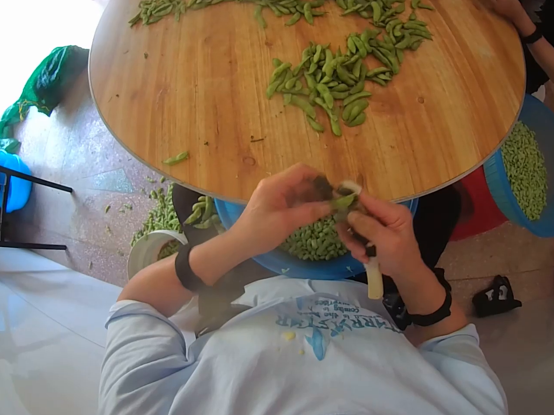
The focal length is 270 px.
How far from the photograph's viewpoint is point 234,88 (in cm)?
39.9

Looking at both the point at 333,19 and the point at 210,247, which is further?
the point at 333,19

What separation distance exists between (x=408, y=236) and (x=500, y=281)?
115.3cm

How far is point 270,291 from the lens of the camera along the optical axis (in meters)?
0.428

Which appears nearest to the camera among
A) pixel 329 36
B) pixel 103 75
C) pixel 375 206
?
pixel 375 206

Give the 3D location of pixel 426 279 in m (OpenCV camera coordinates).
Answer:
(0.182, 0.093, 0.283)

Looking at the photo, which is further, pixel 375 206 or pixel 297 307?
pixel 297 307

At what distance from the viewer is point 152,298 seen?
30.4 centimetres

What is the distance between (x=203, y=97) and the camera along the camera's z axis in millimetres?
404

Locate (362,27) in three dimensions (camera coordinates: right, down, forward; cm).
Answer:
(15.8, -33.0, 39.1)

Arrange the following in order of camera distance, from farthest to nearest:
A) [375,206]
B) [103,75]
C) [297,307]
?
[103,75] > [297,307] > [375,206]

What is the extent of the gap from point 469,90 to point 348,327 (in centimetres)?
45.0

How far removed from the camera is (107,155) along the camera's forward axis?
49.12 inches

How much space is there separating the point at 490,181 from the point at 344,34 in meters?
0.537

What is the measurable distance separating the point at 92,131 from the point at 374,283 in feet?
5.417

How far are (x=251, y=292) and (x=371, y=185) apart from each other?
0.887ft

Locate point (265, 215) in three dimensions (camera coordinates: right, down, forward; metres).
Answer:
(-0.012, 0.008, 0.277)

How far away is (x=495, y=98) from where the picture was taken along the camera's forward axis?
35.1 cm

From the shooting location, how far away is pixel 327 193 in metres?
0.304

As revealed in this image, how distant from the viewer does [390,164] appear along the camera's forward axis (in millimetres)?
361

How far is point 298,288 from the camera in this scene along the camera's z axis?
16.39 inches

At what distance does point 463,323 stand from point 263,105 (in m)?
0.468
